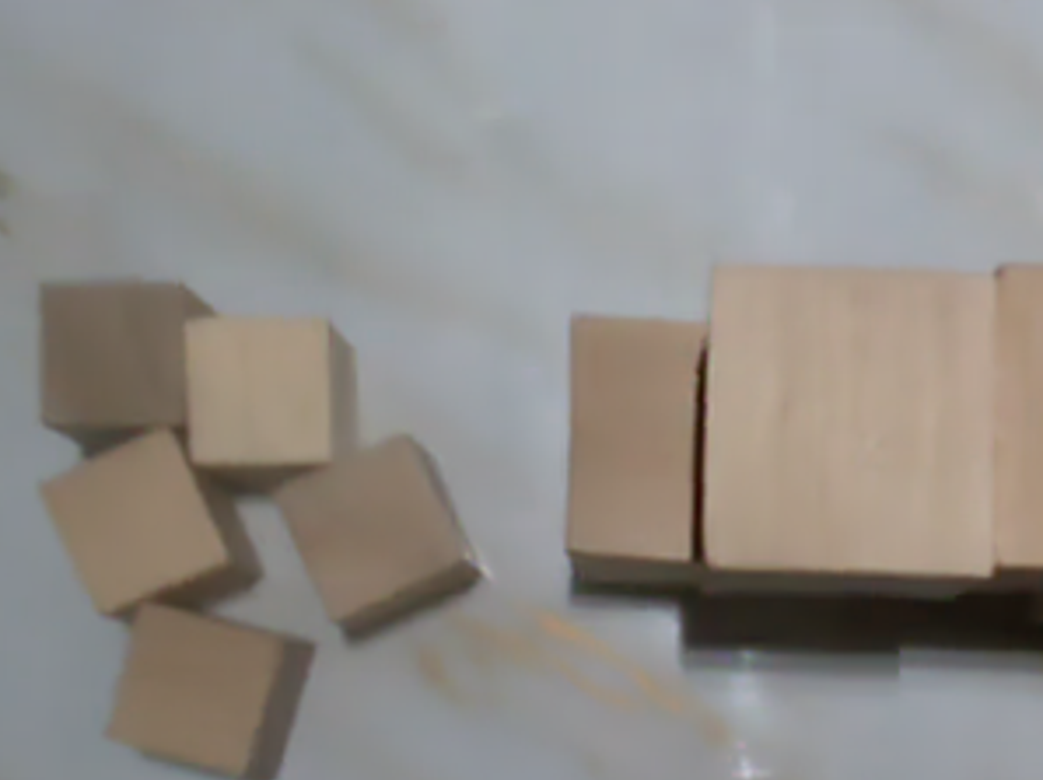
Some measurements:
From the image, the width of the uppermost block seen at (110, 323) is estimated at 2.8 cm.
